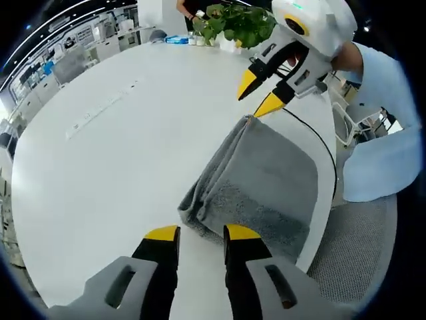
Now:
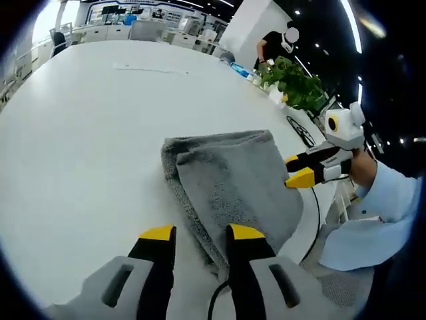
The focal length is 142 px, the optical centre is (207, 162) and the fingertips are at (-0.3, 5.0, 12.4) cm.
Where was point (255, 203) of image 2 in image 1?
[270, 196]
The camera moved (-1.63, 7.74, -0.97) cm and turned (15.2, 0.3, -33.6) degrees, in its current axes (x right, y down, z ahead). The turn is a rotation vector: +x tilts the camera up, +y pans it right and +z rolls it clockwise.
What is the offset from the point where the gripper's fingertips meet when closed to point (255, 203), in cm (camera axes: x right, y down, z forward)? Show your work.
Match in image 1: (270, 196)
Lens distortion: too large to triangulate
Depth by eye: about 14.6 cm
Right of the camera: about 5.3 cm
Down from the camera: about 4.5 cm
From the fingertips = (right, down, depth) - fingertips = (5.3, 4.5, 14.6) - (-0.3, 5.0, 12.4) = (5.6, -0.5, 2.2) cm
Is that point where the fingertips would close? no
